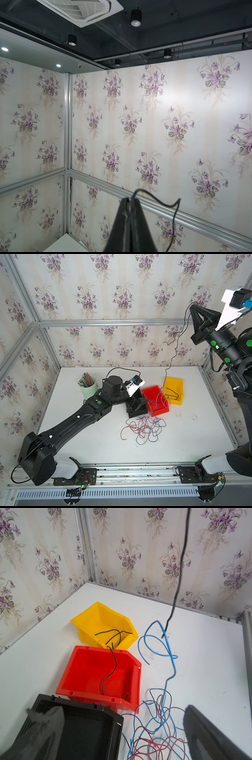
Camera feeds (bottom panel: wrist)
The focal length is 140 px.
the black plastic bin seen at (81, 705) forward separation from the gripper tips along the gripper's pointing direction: 12.7 cm
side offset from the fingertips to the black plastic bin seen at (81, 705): 8.2 cm left
